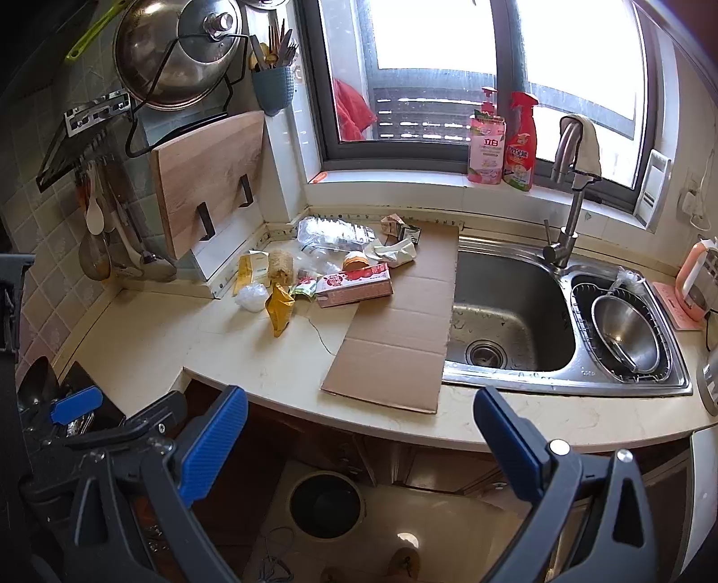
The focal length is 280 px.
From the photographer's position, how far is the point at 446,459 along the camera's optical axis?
42.9 cm

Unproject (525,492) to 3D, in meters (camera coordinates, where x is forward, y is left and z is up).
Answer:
(0.064, -0.056, -0.062)

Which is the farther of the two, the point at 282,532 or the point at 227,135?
the point at 282,532

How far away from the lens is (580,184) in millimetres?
350

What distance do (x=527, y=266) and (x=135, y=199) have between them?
932mm

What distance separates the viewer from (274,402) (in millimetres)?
381

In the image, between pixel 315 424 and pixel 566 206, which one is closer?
pixel 315 424

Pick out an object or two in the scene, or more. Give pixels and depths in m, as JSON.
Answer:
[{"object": "steel sink", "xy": [511, 310], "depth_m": 0.678}]

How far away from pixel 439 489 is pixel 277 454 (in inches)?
23.28

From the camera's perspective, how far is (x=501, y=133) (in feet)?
1.678

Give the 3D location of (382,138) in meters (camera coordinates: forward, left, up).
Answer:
(0.729, -0.069, 0.526)

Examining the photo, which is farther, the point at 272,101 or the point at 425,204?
the point at 425,204

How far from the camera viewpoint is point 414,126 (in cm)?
67.4

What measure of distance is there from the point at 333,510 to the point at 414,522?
11.90 inches

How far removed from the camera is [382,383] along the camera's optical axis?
1.234 ft

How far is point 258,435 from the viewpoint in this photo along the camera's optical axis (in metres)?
0.762

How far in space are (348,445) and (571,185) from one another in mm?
905

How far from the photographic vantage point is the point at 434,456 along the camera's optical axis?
433 mm
